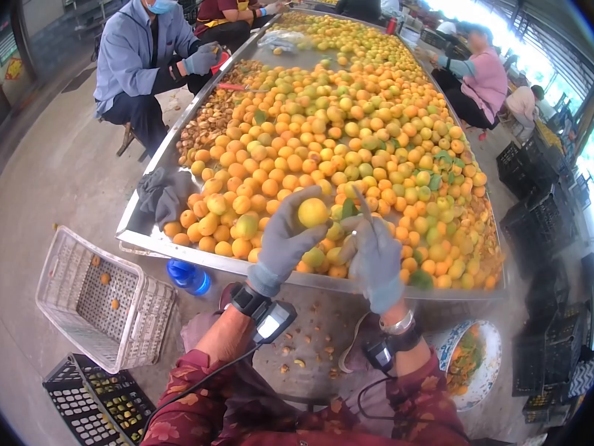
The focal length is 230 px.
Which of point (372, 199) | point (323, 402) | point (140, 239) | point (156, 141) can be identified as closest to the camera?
point (140, 239)

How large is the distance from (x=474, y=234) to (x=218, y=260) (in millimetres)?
659

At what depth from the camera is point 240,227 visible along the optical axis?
42.6 centimetres

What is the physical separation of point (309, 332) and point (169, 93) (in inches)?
69.48

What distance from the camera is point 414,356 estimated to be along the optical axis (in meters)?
0.27

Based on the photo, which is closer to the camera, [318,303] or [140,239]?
[140,239]

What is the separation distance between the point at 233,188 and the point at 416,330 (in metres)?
0.45

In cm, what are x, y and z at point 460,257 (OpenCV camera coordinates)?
(42.7, 9.3, 48.0)

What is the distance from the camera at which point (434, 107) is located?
650 millimetres

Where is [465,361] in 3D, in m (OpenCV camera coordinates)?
(0.543, 0.447, 0.477)

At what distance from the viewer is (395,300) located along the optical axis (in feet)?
0.93

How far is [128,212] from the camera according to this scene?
413mm

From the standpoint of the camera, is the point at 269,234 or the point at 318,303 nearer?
the point at 269,234

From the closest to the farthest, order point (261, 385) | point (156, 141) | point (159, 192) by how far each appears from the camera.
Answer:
point (261, 385) < point (159, 192) < point (156, 141)

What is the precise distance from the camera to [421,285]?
42.6 cm

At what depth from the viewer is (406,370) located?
0.28 m

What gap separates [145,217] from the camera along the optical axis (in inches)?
17.54

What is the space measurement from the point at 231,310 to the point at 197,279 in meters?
0.44

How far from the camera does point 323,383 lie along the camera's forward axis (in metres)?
0.68

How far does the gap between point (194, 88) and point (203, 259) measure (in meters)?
1.00

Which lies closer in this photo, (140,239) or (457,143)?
(140,239)

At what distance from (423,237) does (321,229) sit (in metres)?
0.37

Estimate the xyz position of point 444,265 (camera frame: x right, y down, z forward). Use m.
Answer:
(0.364, 0.108, 0.470)
